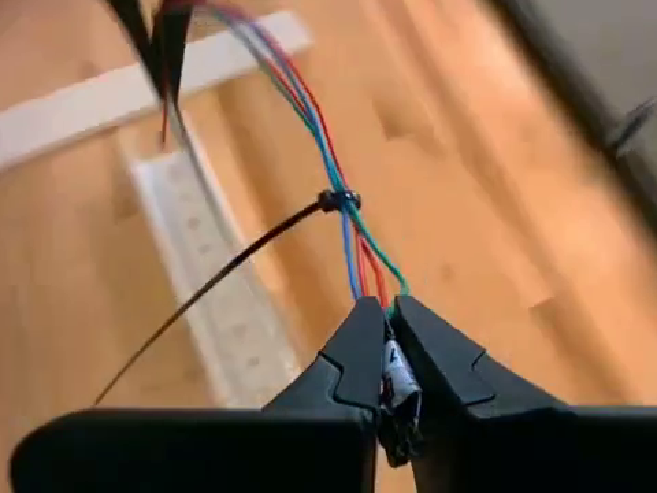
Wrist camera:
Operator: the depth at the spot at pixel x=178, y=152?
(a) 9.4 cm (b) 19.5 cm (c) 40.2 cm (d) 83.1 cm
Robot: (c)
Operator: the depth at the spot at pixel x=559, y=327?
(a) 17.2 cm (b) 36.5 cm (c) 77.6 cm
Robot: (b)
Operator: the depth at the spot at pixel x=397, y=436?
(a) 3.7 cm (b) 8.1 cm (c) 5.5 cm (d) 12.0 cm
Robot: (b)
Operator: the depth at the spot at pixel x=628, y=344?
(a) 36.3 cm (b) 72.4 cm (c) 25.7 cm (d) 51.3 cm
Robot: (a)
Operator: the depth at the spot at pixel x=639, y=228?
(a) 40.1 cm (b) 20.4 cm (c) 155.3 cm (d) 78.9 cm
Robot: (a)
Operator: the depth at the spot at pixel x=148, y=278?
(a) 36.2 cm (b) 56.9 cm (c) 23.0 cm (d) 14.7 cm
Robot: (a)
